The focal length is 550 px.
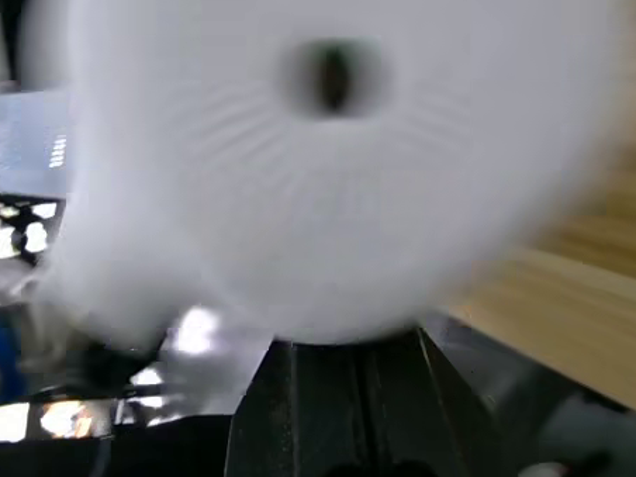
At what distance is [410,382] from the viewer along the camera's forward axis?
0.067m

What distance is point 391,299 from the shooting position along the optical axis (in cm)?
6.4

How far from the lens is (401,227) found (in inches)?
2.38

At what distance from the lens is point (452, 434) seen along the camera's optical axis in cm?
6.2

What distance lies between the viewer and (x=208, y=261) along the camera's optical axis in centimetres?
6.2

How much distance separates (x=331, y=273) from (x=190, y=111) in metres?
0.023

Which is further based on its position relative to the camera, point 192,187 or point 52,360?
point 52,360

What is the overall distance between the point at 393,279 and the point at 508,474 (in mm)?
25

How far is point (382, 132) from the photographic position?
2.31 inches

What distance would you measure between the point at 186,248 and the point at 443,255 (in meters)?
0.029

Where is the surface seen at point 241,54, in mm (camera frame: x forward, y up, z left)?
(58, 20, 8)

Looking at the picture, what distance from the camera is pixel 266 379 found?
0.068m

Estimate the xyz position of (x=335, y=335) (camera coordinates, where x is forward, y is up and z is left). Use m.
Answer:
(0.068, -0.012, -0.002)

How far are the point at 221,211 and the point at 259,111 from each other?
0.012 metres

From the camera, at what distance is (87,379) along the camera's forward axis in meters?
0.295

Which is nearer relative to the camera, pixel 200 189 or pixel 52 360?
pixel 200 189

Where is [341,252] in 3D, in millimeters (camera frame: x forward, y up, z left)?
(61, -2, -3)

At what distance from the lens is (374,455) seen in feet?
0.198

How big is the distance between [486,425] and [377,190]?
31 millimetres
